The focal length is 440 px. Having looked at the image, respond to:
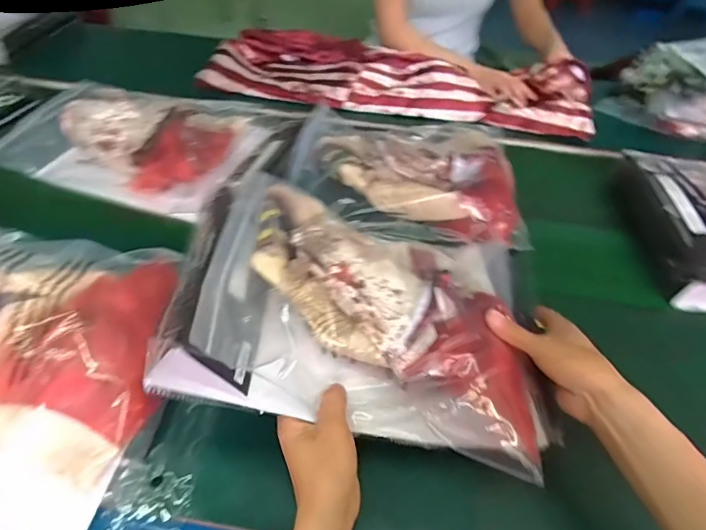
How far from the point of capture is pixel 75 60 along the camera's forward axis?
113.2cm

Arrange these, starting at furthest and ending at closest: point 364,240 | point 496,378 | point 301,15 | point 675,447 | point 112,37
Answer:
1. point 301,15
2. point 112,37
3. point 364,240
4. point 496,378
5. point 675,447

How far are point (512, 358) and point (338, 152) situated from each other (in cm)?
46.7

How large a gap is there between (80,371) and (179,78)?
1.09 m

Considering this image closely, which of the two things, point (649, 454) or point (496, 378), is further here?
point (496, 378)

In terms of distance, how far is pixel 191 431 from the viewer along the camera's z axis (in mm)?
468

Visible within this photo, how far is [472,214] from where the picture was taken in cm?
65.9

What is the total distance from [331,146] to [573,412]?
0.55 m

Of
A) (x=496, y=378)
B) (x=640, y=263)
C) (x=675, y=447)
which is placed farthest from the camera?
(x=640, y=263)

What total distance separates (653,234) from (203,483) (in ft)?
2.33

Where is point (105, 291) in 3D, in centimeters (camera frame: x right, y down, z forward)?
(-26.6, 2.8, 47.5)

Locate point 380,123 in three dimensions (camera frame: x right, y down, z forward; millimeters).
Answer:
(56, -291, 910)

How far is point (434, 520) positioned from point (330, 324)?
0.21 metres

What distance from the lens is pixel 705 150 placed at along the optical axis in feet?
2.86

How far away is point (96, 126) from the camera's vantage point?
734mm

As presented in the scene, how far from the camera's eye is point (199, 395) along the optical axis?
371mm

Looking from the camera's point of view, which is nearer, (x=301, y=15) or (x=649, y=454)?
(x=649, y=454)

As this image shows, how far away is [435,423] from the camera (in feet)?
1.40

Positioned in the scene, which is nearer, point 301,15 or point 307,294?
point 307,294

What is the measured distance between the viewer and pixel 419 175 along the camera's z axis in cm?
70.7

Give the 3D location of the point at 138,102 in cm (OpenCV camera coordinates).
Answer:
(-38.6, -29.3, 79.7)

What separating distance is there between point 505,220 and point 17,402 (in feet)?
2.04

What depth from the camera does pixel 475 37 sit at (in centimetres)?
118.4
